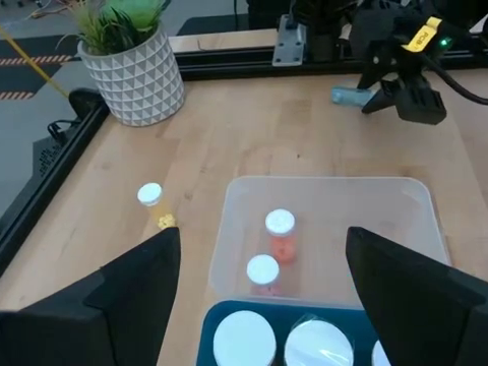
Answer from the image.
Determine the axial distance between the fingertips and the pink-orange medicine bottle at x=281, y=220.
17 cm
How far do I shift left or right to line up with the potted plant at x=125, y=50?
16 cm left
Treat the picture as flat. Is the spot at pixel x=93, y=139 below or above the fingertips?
above
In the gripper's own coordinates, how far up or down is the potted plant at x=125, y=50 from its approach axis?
8 cm up
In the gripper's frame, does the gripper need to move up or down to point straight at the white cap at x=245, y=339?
down
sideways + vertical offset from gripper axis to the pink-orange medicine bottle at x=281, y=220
3 cm right, then 8 cm down
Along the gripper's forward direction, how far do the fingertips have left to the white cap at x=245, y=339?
9 cm
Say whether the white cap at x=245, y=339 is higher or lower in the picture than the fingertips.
lower
